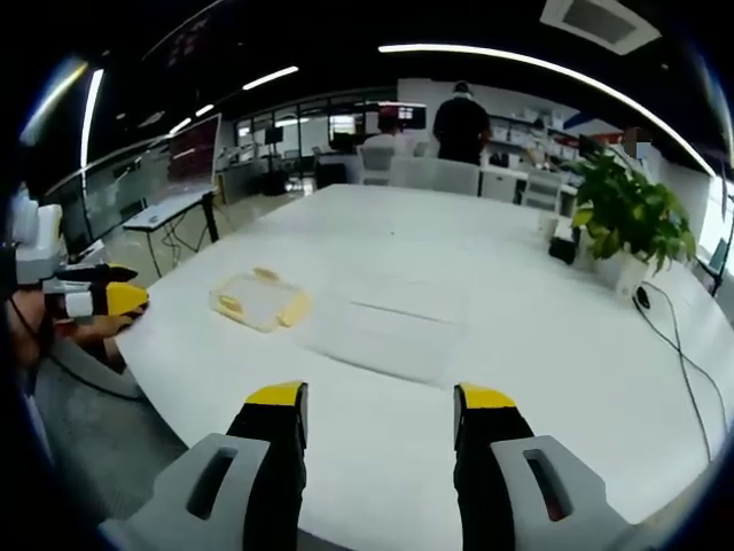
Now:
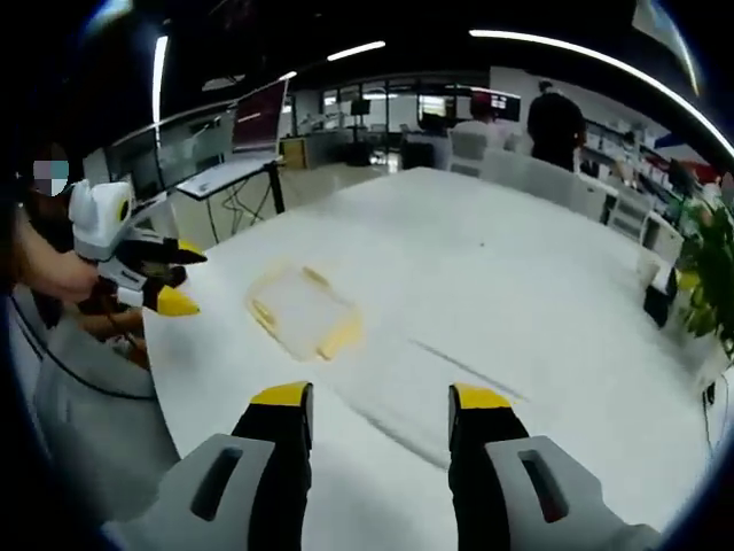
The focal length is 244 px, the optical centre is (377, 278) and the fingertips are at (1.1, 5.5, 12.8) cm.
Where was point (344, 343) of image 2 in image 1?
[299, 314]
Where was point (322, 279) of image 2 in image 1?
[272, 274]
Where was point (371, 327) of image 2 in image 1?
[318, 300]
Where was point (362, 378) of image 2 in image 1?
[319, 333]
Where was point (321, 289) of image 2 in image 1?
[271, 283]
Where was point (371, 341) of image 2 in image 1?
[319, 309]
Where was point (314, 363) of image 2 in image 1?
[278, 331]
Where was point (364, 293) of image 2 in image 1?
[306, 279]
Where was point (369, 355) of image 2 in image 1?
[321, 317]
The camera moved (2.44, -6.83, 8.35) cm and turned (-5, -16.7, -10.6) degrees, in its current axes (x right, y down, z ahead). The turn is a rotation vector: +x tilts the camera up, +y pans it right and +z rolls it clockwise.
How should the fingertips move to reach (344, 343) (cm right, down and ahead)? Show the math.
Match in image 1: (299, 314)
Lens distortion: small
Corrected for the turn = (299, 314) rotated by (5, 16.7, 10.6) degrees = (370, 283)
Disparity in y = 283 − 343 = -60 px
Pixels from centre = 283 − 278 = 5 px
Depth = (focal length × move down − pixels from centre × move ahead) / disparity = (244 × (-6.83) − 5 × 8.35) / (-60) = (-1666.52 − 41.75) / (-60) = -1708.27 / (-60) = 28.5 cm
Right of the camera ≈ -4.1 cm
Down from the camera ≈ 7.8 cm
Offset = (right, down, depth) − fingertips = (-4.1, 7.8, 28.5) − (1.1, 5.5, 12.8) = (-5.2, 2.3, 15.7) cm
Would closing now pinch that exact spot? no
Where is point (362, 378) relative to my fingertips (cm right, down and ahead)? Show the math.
Match in image 1: (319, 333)
Lens distortion: too large to triangulate
Depth ≈ 24.1 cm
Right of the camera ≈ -1.6 cm
Down from the camera ≈ 10.5 cm
Offset = (right, down, depth) − fingertips = (-1.6, 10.5, 24.1) − (1.1, 5.5, 12.8) = (-2.7, 5.0, 11.3) cm
Would closing now pinch that exact spot? no
